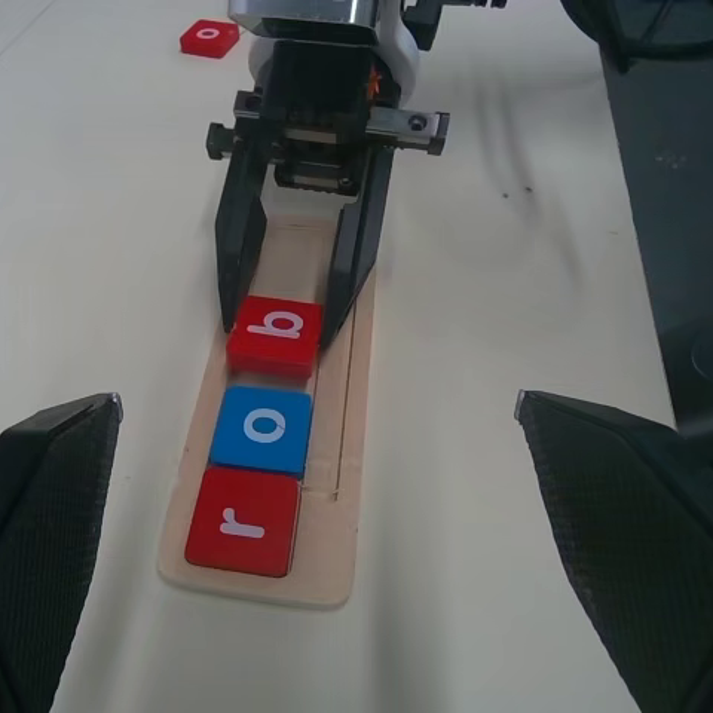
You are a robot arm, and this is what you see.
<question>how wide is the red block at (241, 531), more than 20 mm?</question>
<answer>Yes</answer>
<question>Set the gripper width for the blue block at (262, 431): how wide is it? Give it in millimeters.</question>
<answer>33 mm</answer>
